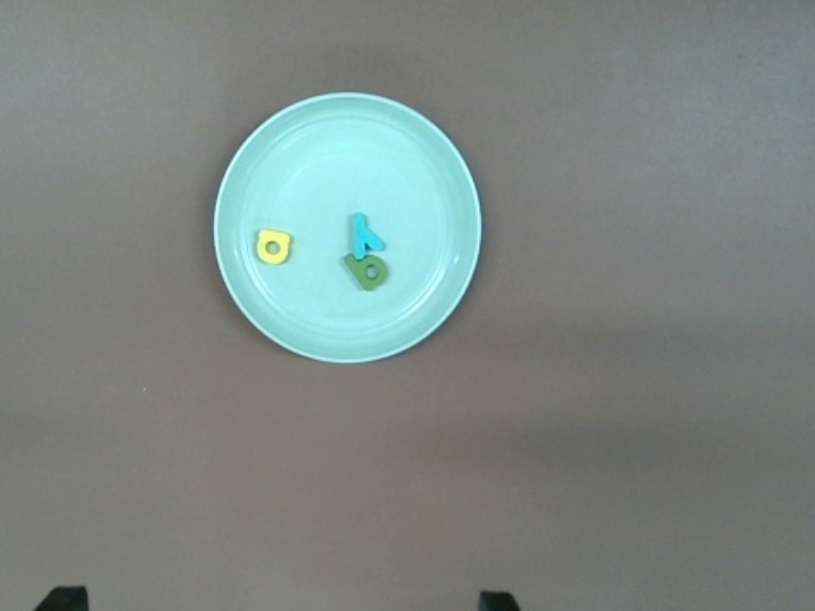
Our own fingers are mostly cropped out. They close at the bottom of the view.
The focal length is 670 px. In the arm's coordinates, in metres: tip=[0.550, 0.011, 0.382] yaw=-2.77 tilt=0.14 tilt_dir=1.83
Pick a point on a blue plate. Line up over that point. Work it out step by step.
Blue plate: at (334, 166)
Going straight down, the gripper lands at: (321, 322)
Error right in the picture ≈ 0.012 m
Error up in the picture ≈ 0.120 m
Picture right, in the arm's axes = (cos(yaw), sin(yaw)) = (cos(-2.77), sin(-2.77)) = (-0.932, -0.363)
Picture up, in the arm's axes = (-sin(yaw), cos(yaw)) = (0.363, -0.932)
Move = error right × picture right + error up × picture up = 0.012 × (-0.932, -0.363) + 0.120 × (0.363, -0.932) = (0.032, -0.116) m
New position = tip + move = (0.550, 0.011) + (0.032, -0.116) = (0.582, -0.105) m
Distance to move = √(0.032² + (-0.116)²) = 0.120 m
Lined up already (within 0.02 m)? 0.120 ≥ 0.02, so no
